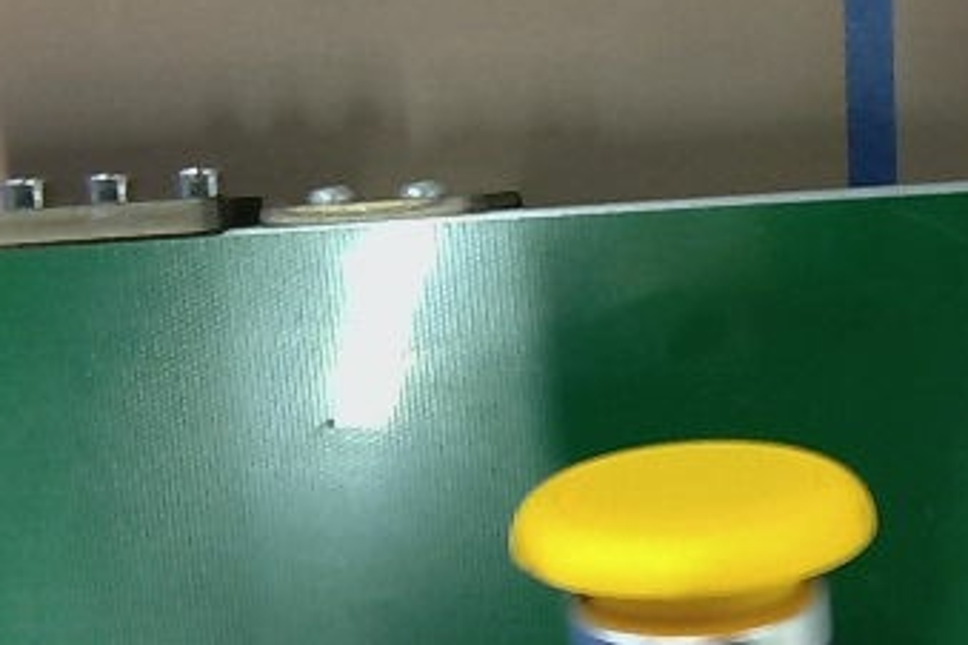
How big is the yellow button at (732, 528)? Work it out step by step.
True size ≈ 3.9 cm
Edges: (515, 558), (872, 509)
Size in the image = √((872 − 515)² + (558 − 509)²) = 360 px
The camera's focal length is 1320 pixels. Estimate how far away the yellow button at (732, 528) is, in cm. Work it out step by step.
Distance = focal length × true size / size in the image = 1320 × 3.9 / 360 = 14.3 cm
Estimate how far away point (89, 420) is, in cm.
21.3
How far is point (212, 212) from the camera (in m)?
0.21
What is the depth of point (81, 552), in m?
0.21
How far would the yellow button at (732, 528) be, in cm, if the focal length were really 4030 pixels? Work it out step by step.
Distance = focal length × true size / size in the image = 4030 × 3.9 / 360 = 43.7 cm
